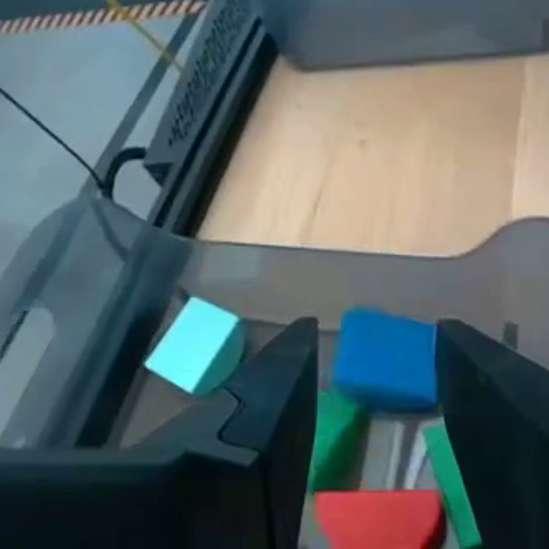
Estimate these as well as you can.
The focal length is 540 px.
Question: Suppose the small teal block near (x=197, y=356) and the red block near (x=369, y=518) swapped spots. In the image, which side of the red block near (x=369, y=518) would the small teal block near (x=197, y=356) then be on: right or left?
Answer: Right

Question: If the arm on the image's right takes whichever of the two is further right, which does it take, the small teal block near (x=197, y=356) or the red block near (x=369, y=518)?
Answer: The red block

